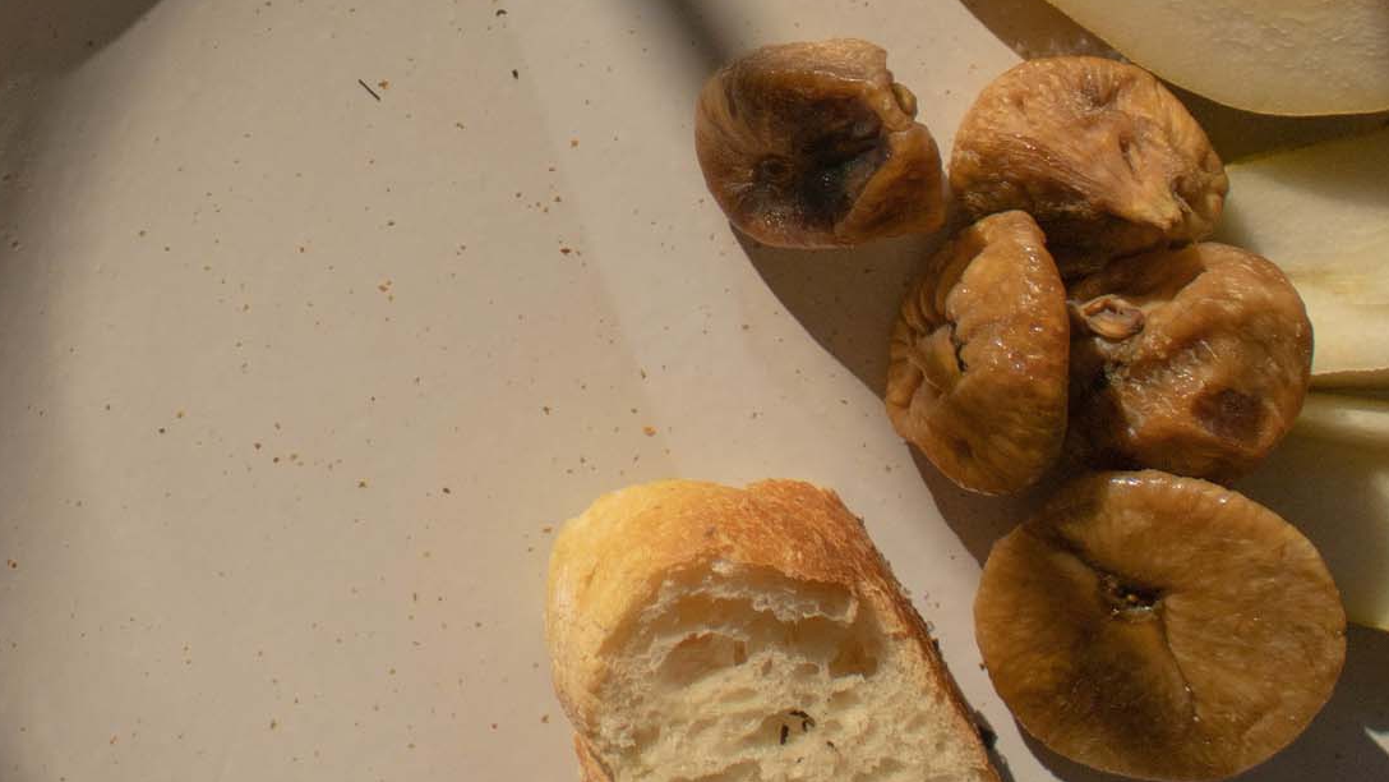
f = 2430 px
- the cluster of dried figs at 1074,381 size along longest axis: 0.11 m
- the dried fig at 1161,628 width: 0.05 m
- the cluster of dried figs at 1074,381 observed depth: 0.33 m
